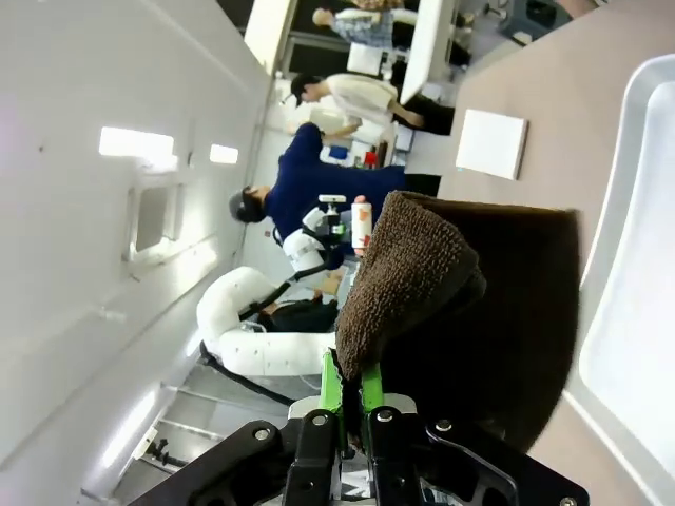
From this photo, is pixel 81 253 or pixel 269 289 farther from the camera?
pixel 81 253

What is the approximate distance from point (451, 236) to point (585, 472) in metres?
0.35

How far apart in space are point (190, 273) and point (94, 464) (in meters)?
2.28

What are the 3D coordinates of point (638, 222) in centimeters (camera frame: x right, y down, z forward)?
(29.1, -3.8, 29.6)

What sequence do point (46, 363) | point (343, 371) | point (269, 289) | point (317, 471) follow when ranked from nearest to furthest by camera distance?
1. point (317, 471)
2. point (343, 371)
3. point (269, 289)
4. point (46, 363)

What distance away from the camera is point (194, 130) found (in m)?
3.37

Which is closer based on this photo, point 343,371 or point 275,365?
point 343,371

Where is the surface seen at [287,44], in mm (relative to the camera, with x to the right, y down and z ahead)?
(-847, -3399, 5332)

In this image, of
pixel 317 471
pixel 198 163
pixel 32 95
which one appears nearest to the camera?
pixel 317 471

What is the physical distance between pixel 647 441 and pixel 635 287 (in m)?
0.14

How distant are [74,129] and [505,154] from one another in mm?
2192

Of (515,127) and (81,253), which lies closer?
(515,127)

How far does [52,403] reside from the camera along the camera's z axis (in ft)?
5.89

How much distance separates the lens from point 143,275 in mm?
2955

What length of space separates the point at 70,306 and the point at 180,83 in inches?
79.31

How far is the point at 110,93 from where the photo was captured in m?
1.95

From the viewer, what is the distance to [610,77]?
345 millimetres

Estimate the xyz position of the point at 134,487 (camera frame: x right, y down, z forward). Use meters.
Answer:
(-1.744, 1.906, 2.506)

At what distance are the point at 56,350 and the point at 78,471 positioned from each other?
1.04 metres

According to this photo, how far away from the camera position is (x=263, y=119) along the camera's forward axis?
565.5 centimetres

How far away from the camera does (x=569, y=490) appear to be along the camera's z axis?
6.4 centimetres

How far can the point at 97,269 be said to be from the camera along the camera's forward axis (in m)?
2.24

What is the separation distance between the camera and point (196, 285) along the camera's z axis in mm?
4241
